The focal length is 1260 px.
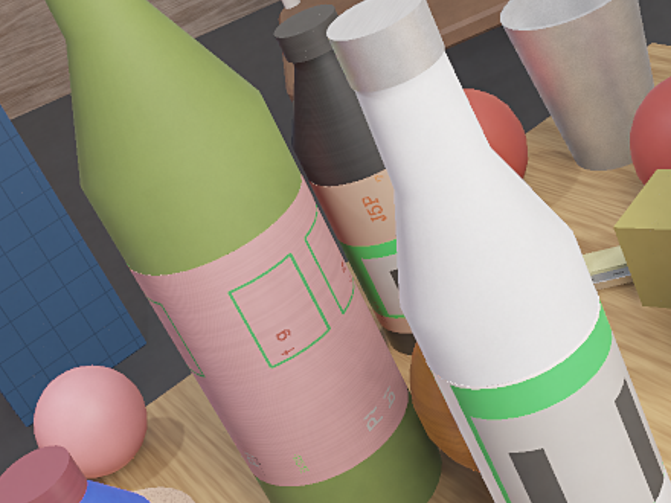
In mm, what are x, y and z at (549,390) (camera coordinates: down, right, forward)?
(43, 67, 391)

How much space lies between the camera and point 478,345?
38.3cm

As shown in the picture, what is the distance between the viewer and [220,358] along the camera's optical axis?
48.5cm

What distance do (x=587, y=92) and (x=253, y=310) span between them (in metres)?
0.278

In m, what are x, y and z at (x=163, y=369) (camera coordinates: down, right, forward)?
(0.208, -0.302, 2.241)

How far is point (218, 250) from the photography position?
459 millimetres

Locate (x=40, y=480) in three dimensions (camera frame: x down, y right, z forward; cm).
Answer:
(7.9, -10.1, 43.9)

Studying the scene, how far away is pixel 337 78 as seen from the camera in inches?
22.28

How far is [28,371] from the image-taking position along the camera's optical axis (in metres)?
2.241

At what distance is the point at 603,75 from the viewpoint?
663 mm

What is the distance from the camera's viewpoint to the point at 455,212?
372 millimetres

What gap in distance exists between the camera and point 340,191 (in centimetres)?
58.2

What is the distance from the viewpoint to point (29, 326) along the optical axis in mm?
2222
